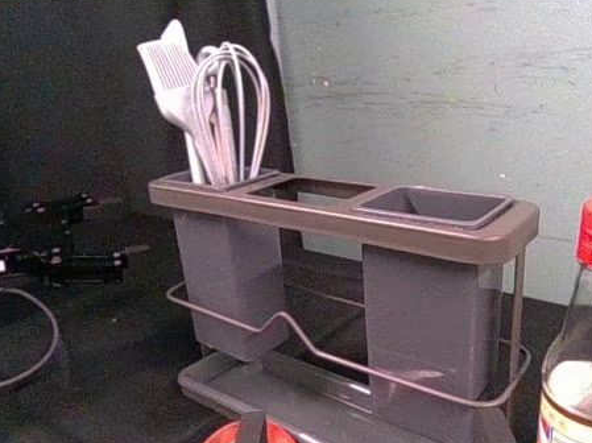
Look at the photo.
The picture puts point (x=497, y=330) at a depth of 24.8 centimeters.
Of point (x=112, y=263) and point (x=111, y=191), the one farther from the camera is point (x=111, y=191).
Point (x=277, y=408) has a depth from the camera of 35.3 centimeters.
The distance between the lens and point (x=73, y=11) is 79.5 centimeters.
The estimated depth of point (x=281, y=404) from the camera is 35.7 centimeters.
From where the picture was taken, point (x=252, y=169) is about 32.5 centimeters away.
